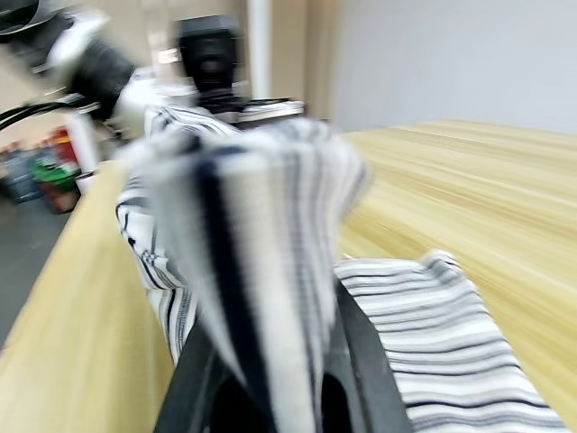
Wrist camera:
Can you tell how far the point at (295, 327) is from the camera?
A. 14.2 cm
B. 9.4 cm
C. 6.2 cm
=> C. 6.2 cm
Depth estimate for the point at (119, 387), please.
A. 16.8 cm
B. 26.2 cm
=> A. 16.8 cm
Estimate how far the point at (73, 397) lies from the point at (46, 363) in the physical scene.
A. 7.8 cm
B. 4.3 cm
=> B. 4.3 cm
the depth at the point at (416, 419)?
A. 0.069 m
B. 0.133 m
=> B. 0.133 m
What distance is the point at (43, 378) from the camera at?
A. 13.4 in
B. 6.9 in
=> B. 6.9 in
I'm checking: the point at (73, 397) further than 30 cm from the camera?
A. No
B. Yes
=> A. No
